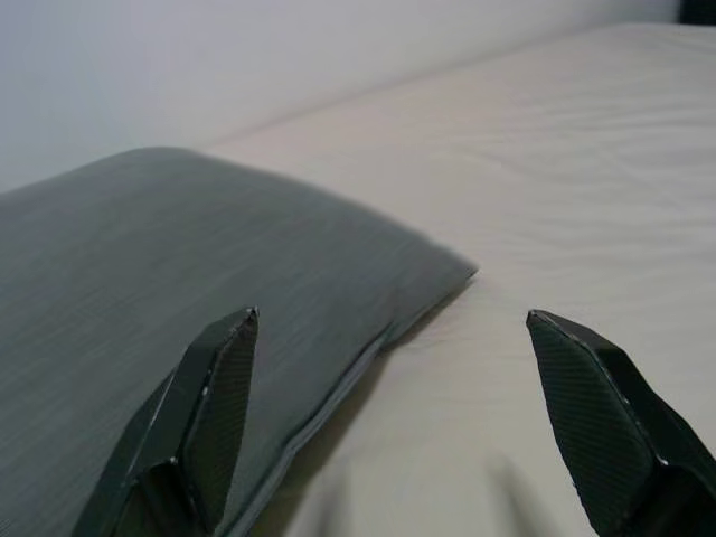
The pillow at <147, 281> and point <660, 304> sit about 0.289 m from each other.
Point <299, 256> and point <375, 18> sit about 0.686 m from each other.
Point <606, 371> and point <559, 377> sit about 0.017 m from each other.
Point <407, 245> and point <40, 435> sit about 0.205 m from each other.
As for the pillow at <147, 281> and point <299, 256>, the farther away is point <299, 256>.
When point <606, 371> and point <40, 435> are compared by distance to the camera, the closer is point <606, 371>.
